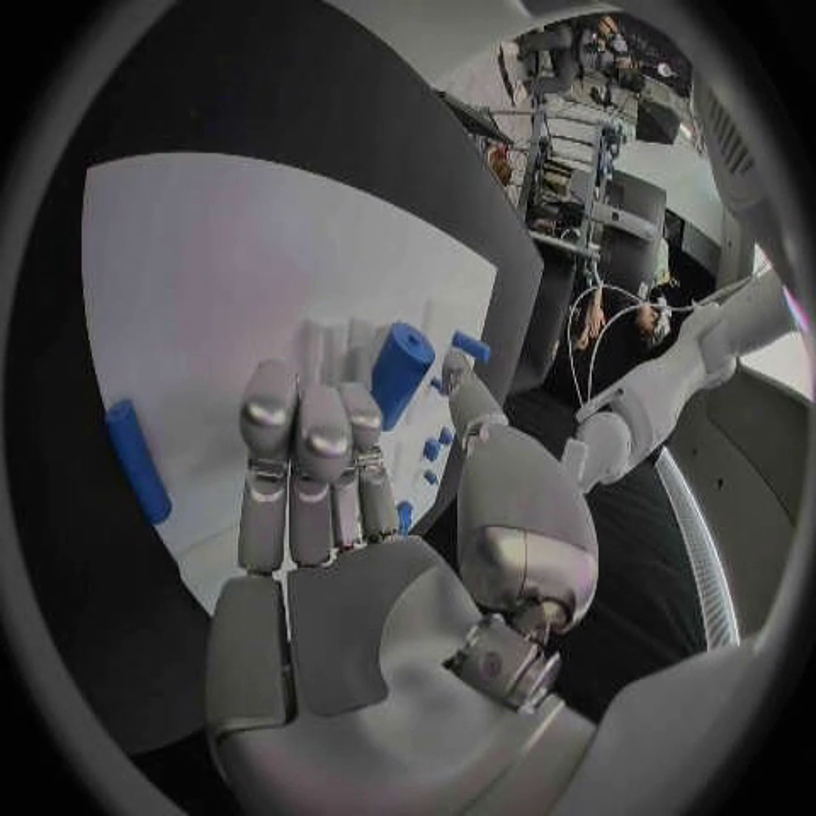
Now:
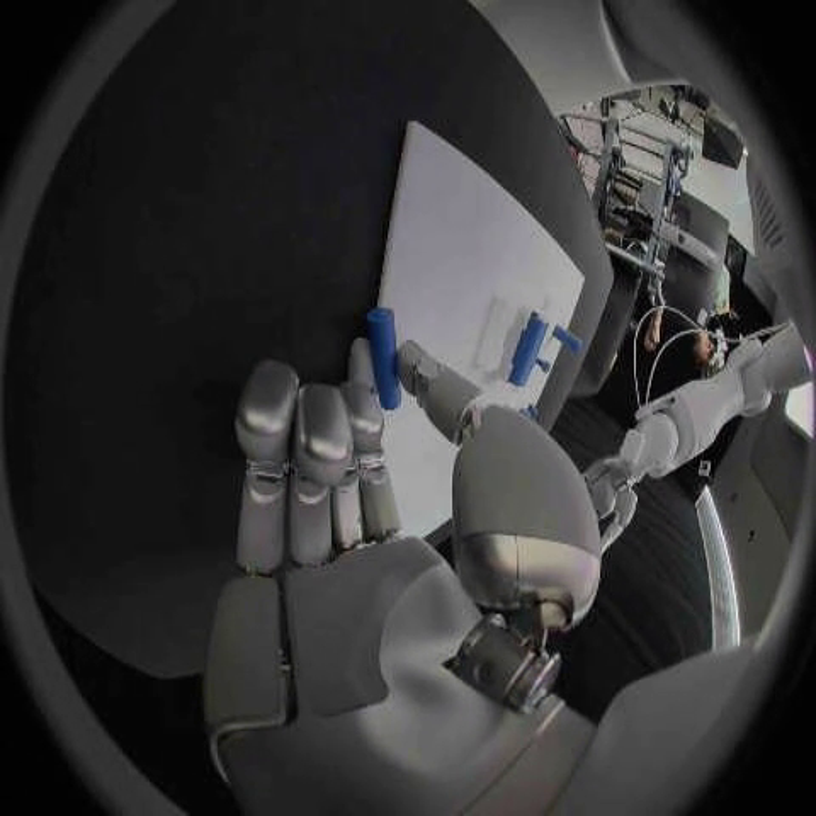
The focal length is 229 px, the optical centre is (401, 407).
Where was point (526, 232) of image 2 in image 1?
[357, 217]
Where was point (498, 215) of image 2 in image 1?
[283, 207]
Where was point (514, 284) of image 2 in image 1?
[350, 297]
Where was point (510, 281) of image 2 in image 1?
[340, 294]
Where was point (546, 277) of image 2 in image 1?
[422, 275]
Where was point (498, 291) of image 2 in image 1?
[317, 315]
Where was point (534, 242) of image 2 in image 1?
[381, 229]
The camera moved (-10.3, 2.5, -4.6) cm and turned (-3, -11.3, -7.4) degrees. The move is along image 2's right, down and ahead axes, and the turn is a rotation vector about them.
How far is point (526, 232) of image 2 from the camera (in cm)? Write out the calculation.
Same point in image 1: (357, 217)
Lens distortion: too large to triangulate
Depth by eye ≈ 16.5 cm
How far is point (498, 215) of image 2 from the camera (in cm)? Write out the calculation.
Same point in image 1: (283, 207)
Lens distortion: too large to triangulate
Depth by eye ≈ 13.9 cm
